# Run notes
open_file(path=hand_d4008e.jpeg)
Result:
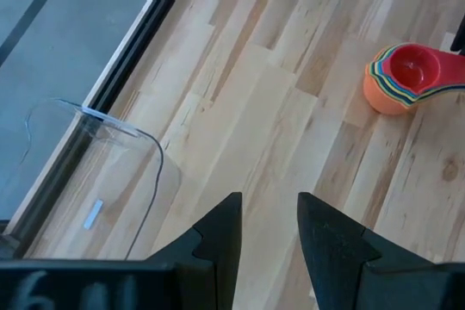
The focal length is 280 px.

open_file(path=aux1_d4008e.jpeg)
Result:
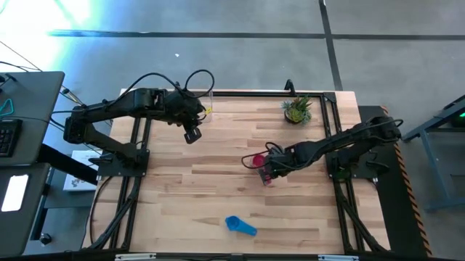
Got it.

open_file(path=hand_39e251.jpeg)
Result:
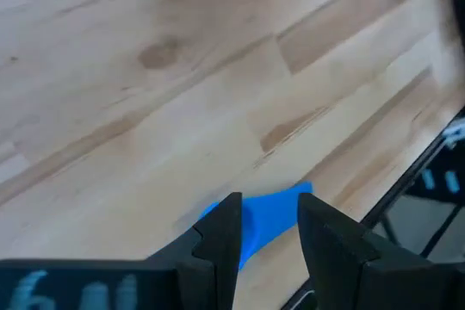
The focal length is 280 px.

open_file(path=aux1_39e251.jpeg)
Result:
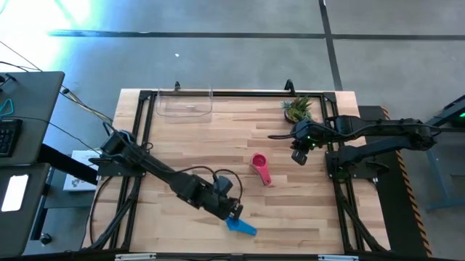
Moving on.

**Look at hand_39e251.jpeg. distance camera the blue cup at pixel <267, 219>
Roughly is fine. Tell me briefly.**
0.23m.

